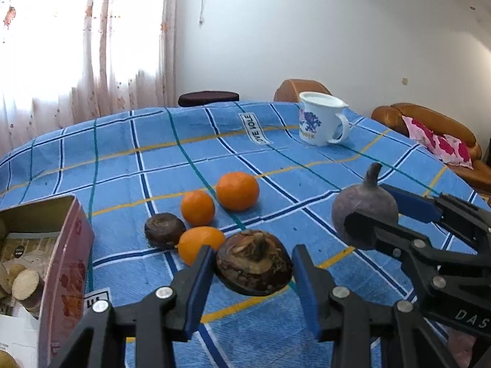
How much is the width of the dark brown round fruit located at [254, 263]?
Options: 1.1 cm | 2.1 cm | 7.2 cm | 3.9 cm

3.9 cm

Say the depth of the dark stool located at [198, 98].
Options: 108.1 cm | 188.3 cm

188.3 cm

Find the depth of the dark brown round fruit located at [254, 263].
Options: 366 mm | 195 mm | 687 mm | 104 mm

104 mm

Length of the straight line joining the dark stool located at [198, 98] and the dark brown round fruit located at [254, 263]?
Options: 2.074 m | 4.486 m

2.074 m

